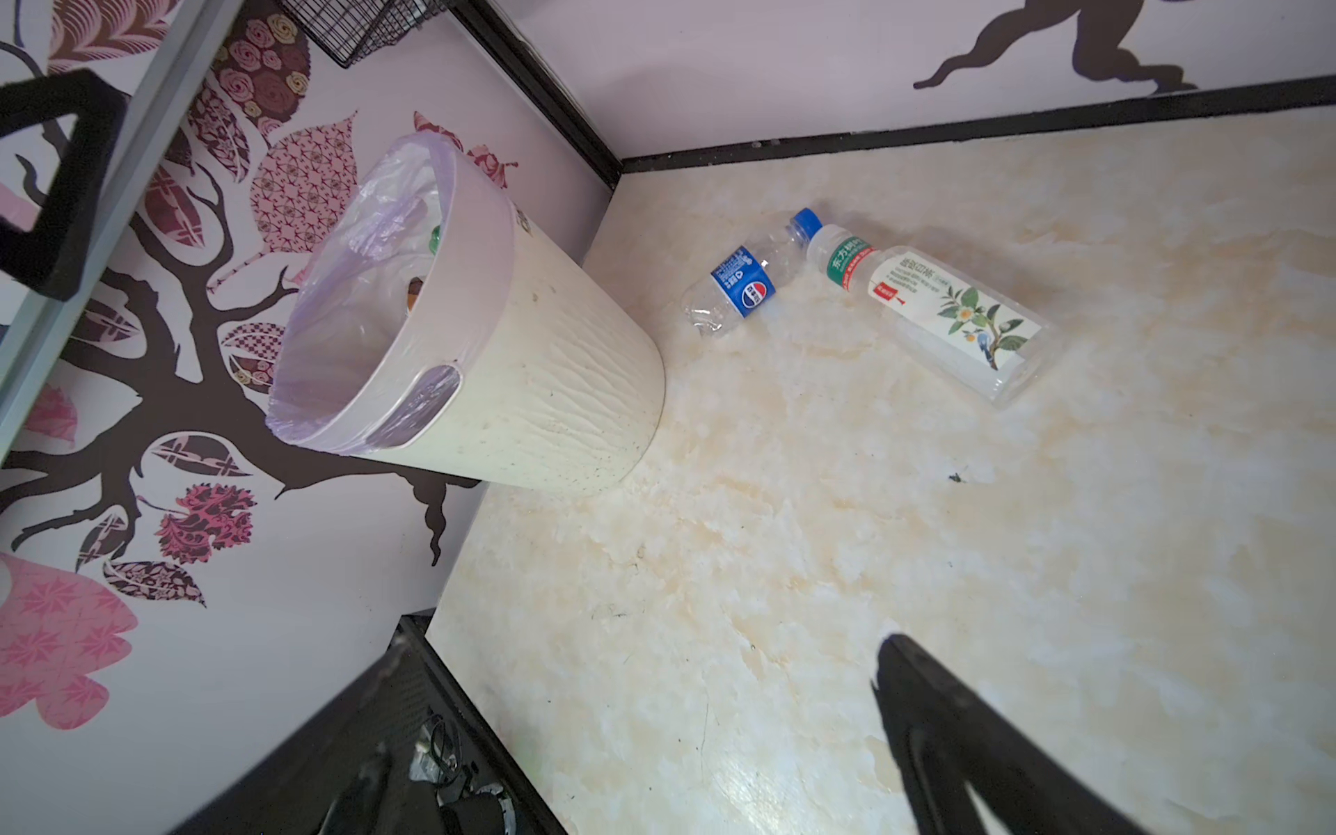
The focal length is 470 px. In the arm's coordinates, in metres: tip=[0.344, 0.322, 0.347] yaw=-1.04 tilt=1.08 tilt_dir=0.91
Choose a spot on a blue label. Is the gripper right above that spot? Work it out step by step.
Blue label: at (744, 282)
Where the gripper would land: (909, 663)
Gap right in the image ≈ -0.063 m
Gap up in the image ≈ 0.314 m
Image right, in the arm's axes = (cos(yaw), sin(yaw)) = (cos(-1.04), sin(-1.04)) = (0.506, -0.862)
Image up, in the arm's axes = (-sin(yaw), cos(yaw)) = (0.862, 0.506)
Move = gap right × image right + gap up × image up = -0.063 × (0.506, -0.862) + 0.314 × (0.862, 0.506) = (0.239, 0.213) m
New position = tip + move = (0.344, 0.322) + (0.239, 0.213) = (0.583, 0.535) m
Distance to move = √(0.239² + 0.213²) = 0.320 m
Lined up (within 0.02 m)? 0.320 ≥ 0.02, so no
